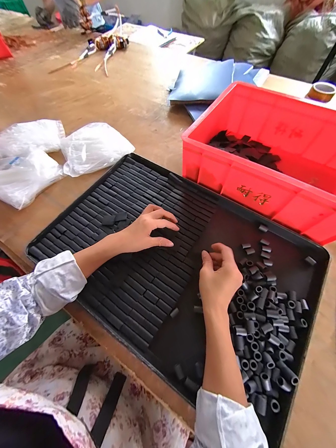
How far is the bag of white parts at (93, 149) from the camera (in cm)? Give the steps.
Opposite edges: (63, 171), (134, 147)
True size ≈ 24.0 cm
Size in the image = √((134 − 63)² + (171 − 147)²) = 75 px
Focal length ≈ 170 px
Depth = focal length × true size ÷ size in the image = 170 × 24.0 ÷ 75 = 54.4 cm
